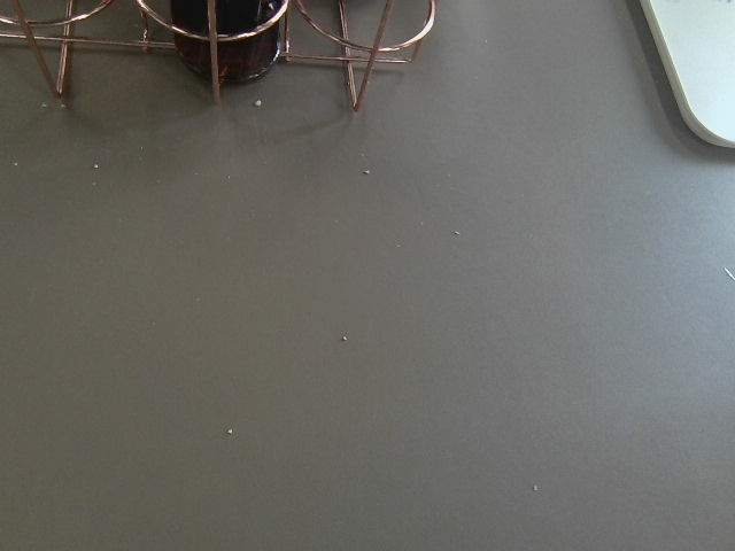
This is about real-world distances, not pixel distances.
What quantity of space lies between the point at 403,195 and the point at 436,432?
14.7 centimetres

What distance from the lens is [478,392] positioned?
0.306 metres

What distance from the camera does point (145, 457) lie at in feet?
0.845

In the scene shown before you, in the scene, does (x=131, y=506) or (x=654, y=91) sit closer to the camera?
(x=131, y=506)

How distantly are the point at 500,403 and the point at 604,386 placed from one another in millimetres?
71

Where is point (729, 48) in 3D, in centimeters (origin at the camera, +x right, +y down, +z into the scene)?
(31.6, -20.1, 46.3)

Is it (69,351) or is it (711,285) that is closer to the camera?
(69,351)

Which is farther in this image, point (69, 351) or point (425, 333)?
point (425, 333)

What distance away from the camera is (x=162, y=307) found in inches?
11.19

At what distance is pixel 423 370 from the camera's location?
0.997 ft

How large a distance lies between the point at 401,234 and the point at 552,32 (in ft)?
0.764

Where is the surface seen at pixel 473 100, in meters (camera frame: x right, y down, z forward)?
(0.076, -0.128, 0.384)

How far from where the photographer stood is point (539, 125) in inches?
15.30

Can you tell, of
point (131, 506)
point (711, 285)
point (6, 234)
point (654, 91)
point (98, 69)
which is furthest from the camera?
point (654, 91)

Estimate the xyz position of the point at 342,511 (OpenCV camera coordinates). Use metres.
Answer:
(-0.013, 0.117, 0.269)

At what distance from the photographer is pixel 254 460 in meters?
0.268

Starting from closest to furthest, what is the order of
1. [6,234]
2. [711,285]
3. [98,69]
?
[6,234], [98,69], [711,285]

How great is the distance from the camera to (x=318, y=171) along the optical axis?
0.335m

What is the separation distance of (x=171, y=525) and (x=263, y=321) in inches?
4.23

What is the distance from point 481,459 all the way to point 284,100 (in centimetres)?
25.1

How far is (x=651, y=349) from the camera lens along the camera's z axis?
34.2cm

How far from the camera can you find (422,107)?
1.217 feet

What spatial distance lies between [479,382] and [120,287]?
205 mm
